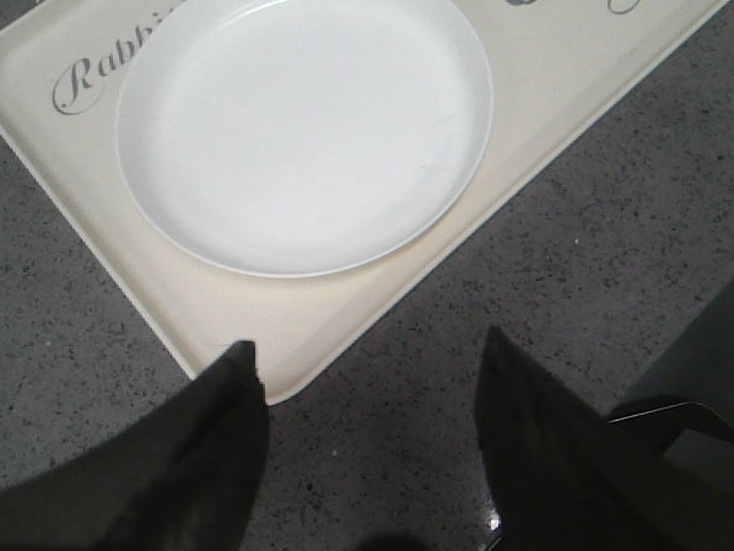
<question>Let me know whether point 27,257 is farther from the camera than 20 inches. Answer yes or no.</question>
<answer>No.</answer>
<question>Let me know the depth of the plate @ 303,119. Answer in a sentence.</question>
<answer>The plate @ 303,119 sits about 12.2 inches away.</answer>
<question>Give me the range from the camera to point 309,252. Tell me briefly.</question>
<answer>11.2 inches.</answer>
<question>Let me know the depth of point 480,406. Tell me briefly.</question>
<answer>4.8 inches from the camera.</answer>
